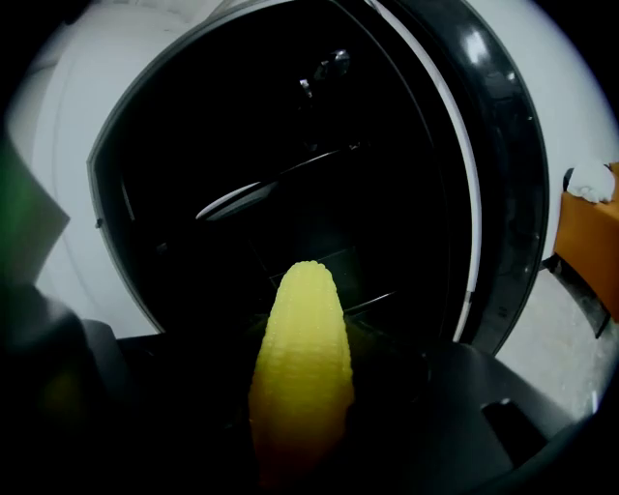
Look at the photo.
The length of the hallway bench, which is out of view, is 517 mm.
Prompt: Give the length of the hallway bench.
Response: 517 mm

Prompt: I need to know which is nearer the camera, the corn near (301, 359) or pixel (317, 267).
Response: the corn near (301, 359)

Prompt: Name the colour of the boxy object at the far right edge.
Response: Orange

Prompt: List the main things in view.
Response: Yellow corn, a large glossy black object, dark gripper parts, an orange object at the right, white walls

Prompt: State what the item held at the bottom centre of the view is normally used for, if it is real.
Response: It looks like an ear of corn, which is normally eaten as food.

